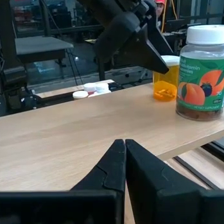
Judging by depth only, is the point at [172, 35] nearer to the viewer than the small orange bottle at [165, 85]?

no

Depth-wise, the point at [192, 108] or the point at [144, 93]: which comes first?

point at [192, 108]

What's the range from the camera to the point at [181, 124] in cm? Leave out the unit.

28.0

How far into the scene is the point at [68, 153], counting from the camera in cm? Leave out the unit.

24.1

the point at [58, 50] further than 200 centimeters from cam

no

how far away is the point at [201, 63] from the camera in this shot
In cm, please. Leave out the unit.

25.4

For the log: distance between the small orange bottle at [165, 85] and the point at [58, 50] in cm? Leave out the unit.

83.0

